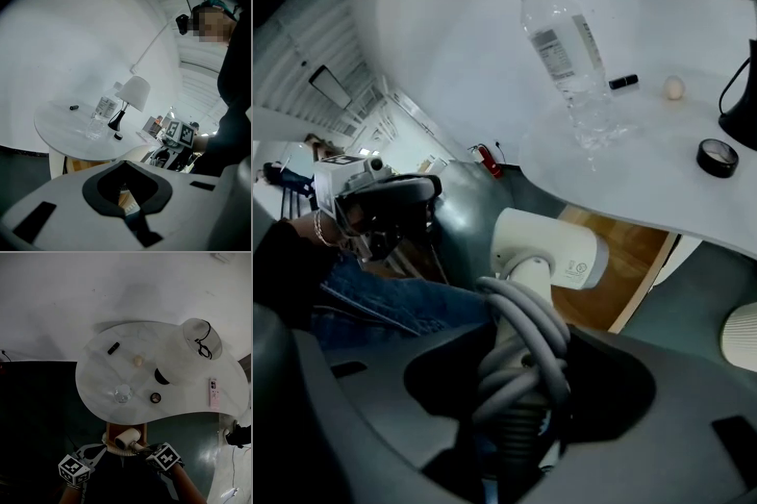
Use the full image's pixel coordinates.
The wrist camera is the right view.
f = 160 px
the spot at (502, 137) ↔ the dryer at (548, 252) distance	168.8 centimeters.
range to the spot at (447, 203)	285.1 centimeters.
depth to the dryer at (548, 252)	13.1 centimeters.
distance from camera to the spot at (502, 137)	137.9 centimeters.
